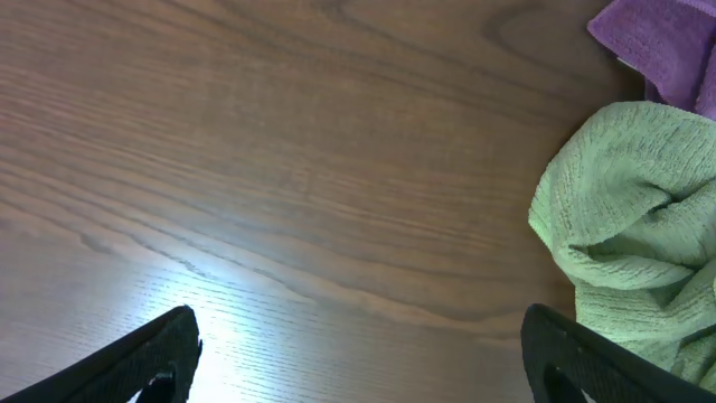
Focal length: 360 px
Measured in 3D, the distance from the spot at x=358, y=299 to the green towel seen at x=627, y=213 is 21.9 centimetres.
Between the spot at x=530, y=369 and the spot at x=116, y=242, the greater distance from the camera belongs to the spot at x=116, y=242.
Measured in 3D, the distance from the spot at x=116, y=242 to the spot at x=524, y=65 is 37.1 centimetres.
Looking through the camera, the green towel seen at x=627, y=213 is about 27.1 centimetres away.
